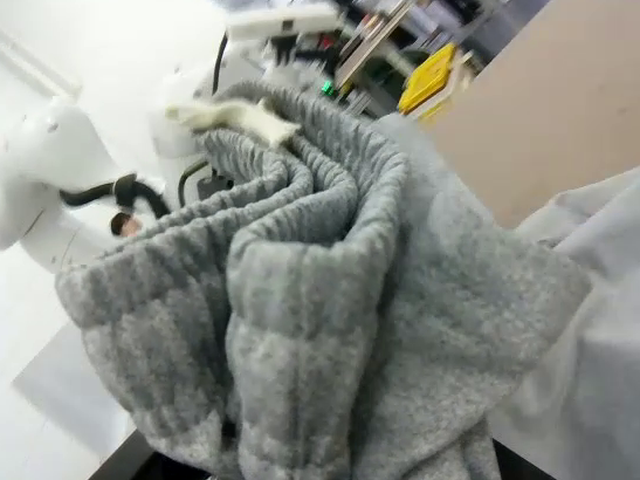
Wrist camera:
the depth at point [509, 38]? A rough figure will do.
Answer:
276 cm.
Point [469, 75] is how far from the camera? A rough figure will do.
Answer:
166 cm.
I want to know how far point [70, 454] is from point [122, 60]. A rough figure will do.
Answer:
345 cm.
